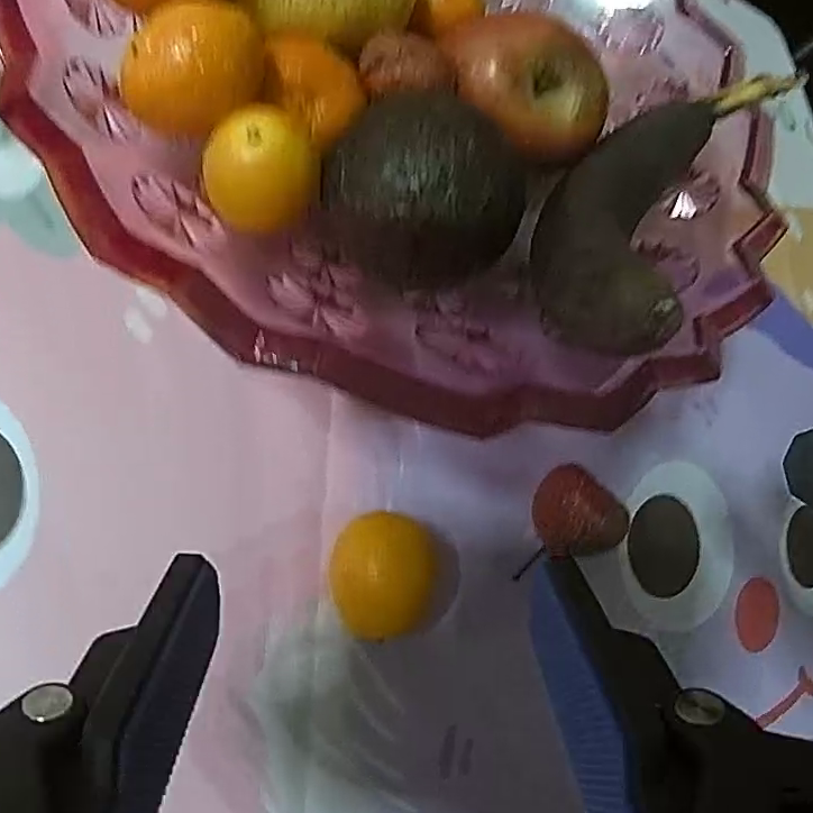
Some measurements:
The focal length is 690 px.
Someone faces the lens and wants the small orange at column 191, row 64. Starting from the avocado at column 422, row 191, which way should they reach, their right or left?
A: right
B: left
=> A
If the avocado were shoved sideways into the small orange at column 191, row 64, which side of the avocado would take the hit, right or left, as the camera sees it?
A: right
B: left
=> B
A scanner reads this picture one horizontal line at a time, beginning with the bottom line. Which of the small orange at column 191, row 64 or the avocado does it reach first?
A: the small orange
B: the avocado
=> B
